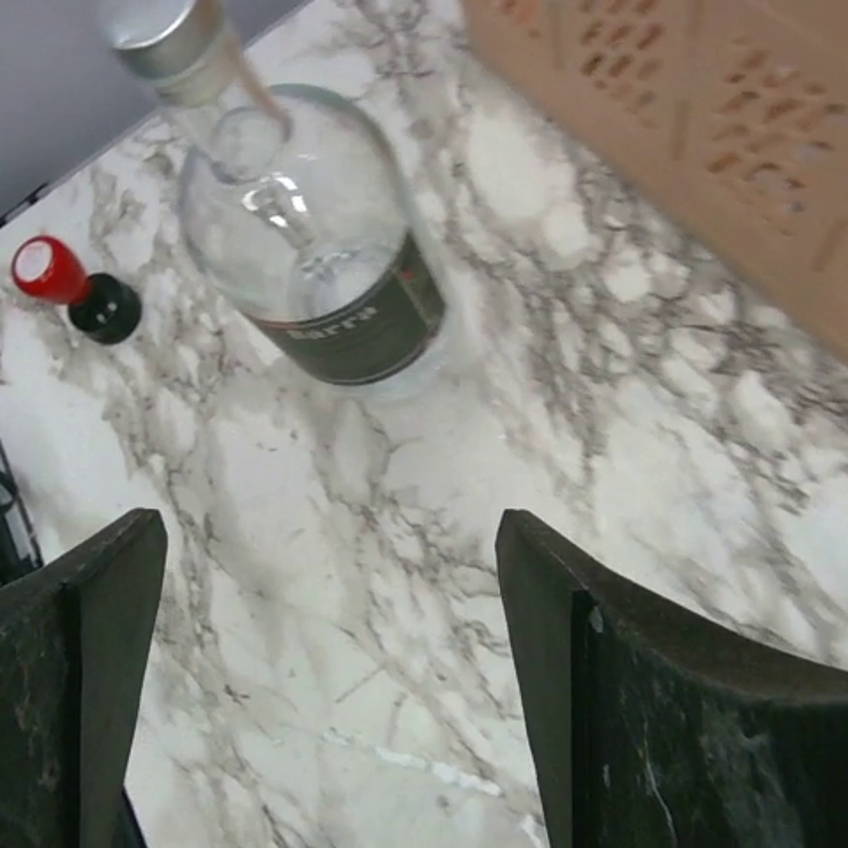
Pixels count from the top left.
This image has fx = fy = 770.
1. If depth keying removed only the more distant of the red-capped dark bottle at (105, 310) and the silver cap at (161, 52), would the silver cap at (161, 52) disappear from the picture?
no
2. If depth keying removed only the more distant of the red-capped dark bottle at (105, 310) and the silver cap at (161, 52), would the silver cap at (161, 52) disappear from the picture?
no
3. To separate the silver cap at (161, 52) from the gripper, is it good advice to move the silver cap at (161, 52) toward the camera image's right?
no
